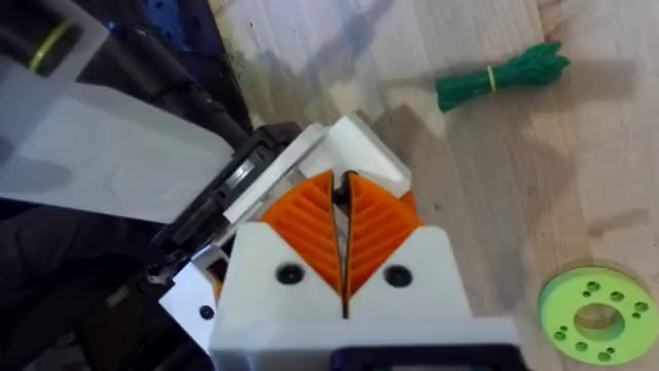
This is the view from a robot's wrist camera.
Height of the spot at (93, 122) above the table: 26 centimeters
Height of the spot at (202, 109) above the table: 18 centimeters
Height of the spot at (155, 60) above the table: 18 centimeters
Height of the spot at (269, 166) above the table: 19 centimeters
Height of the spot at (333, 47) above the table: 0 centimeters
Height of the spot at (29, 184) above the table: 27 centimeters
